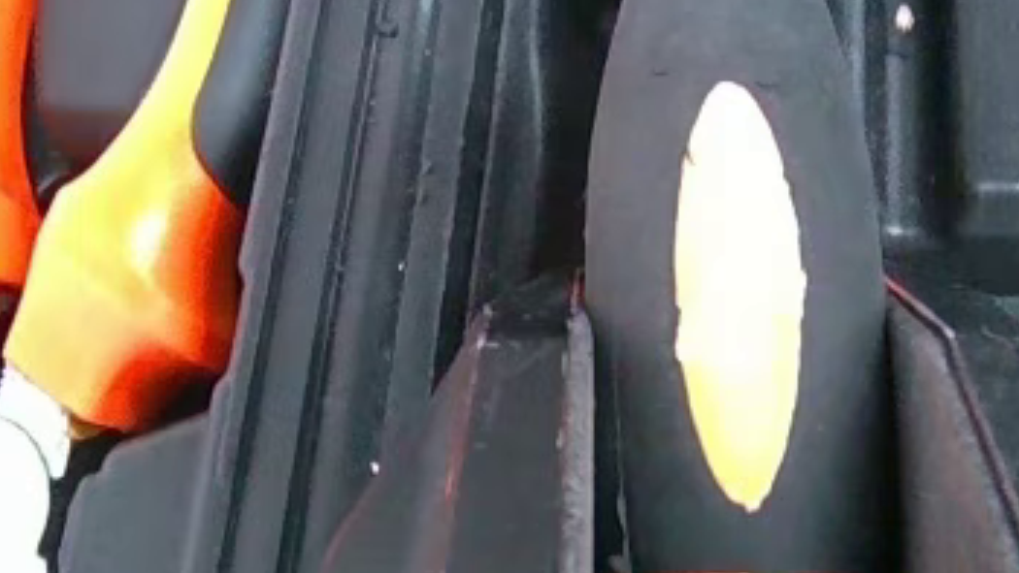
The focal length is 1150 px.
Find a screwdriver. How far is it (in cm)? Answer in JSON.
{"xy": [732, 202], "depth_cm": 8.3}
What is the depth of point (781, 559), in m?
0.076
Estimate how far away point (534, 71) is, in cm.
11.2
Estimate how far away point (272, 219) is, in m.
0.104
